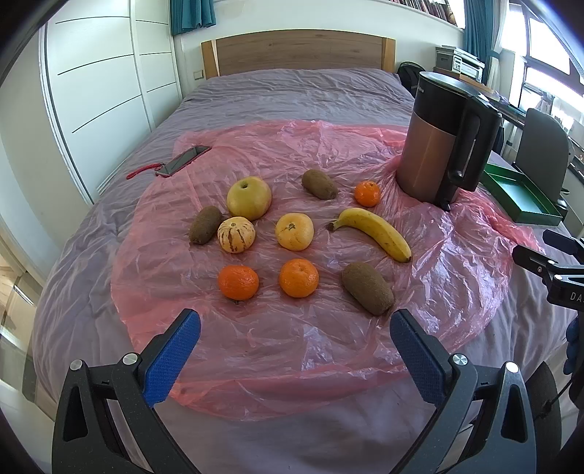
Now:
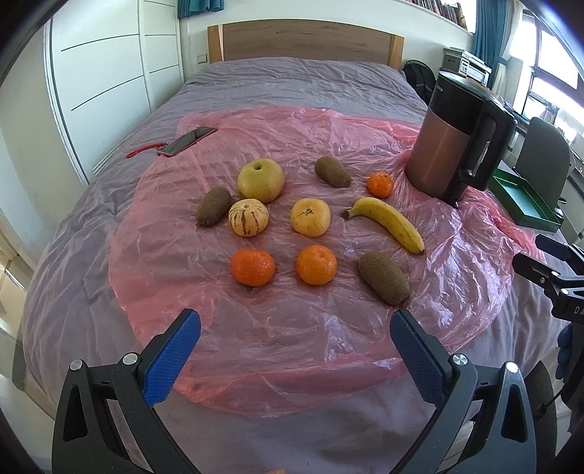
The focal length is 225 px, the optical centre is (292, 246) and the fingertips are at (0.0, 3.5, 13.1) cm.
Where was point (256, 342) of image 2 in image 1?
[239, 352]
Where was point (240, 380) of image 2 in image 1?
[219, 386]
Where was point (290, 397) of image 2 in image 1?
[267, 404]
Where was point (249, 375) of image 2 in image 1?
[227, 381]
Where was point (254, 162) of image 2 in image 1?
[242, 180]
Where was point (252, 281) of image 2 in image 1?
[237, 296]
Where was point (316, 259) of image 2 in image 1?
[296, 272]
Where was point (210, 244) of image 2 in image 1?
[202, 262]
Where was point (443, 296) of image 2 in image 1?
[429, 303]
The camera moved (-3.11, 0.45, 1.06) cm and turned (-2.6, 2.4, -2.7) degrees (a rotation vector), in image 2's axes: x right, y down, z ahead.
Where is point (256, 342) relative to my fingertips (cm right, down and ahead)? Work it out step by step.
In image 1: (239, 352)
Lens distortion: too large to triangulate
Depth ~ 18.5 cm
Right of the camera ~ -3.2 cm
Down from the camera ~ 8.5 cm
Offset = (right, down, depth) - fingertips = (-3.2, 8.5, 18.5) - (0.0, 3.5, 13.1) = (-3.2, 5.0, 5.4) cm
Between the fingers? no
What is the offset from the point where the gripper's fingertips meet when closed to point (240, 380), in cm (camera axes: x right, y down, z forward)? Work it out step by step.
In image 1: (219, 386)
Lens distortion: too large to triangulate
Depth ~ 13.8 cm
Right of the camera ~ -3.8 cm
Down from the camera ~ 9.7 cm
Offset = (right, down, depth) - fingertips = (-3.8, 9.7, 13.8) - (0.0, 3.5, 13.1) = (-3.8, 6.2, 0.7) cm
Between the fingers? no
